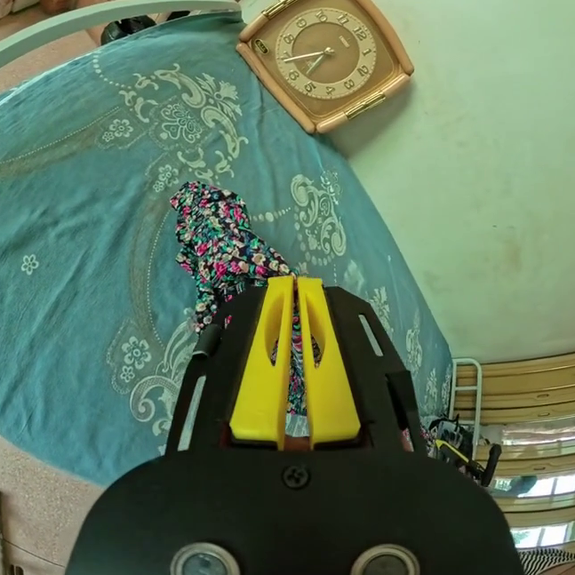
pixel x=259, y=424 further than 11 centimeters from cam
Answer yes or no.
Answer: no
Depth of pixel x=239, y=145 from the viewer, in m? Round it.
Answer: approx. 0.51 meters
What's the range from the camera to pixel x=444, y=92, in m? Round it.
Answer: approx. 0.55 meters
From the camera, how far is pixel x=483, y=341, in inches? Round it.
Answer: approx. 60 inches
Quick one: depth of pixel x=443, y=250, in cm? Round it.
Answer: approx. 107 centimeters
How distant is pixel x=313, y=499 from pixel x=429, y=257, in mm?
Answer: approx. 1327 millimeters
